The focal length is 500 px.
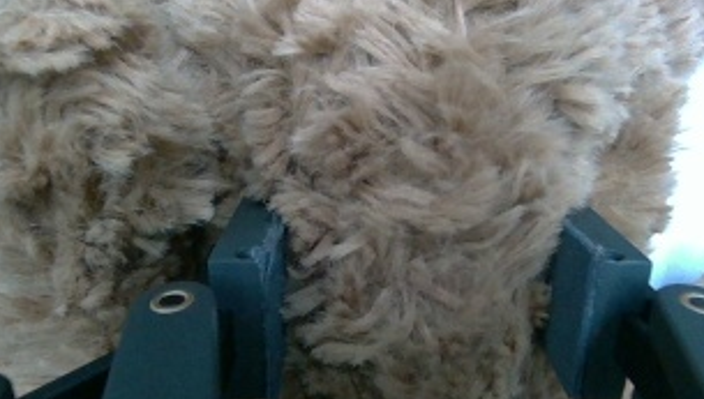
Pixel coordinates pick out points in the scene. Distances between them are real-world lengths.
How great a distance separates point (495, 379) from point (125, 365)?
0.060 metres

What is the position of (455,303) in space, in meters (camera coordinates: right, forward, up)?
(0.018, 0.085, -0.017)

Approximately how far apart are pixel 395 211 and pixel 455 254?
0.012 m

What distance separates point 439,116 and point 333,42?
2.1cm

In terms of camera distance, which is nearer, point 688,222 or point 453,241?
point 453,241

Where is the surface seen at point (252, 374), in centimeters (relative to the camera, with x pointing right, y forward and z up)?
(-1.5, 7.7, -2.7)

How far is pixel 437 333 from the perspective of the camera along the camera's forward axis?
0.283 ft

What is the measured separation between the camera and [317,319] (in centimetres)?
8.8

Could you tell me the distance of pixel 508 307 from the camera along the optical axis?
3.35 inches

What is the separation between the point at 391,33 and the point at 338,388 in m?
0.062

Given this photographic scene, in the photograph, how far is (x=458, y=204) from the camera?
0.271ft

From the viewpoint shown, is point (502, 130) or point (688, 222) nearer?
point (502, 130)

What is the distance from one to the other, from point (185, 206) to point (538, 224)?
62 millimetres

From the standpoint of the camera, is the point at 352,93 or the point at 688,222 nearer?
the point at 352,93

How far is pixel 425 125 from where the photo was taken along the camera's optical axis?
81 millimetres

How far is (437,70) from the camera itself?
0.080m

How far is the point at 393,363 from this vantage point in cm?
8.8

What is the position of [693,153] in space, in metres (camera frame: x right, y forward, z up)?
(0.111, 0.159, 0.015)

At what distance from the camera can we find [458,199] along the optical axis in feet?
0.271

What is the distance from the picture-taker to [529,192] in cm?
8.3
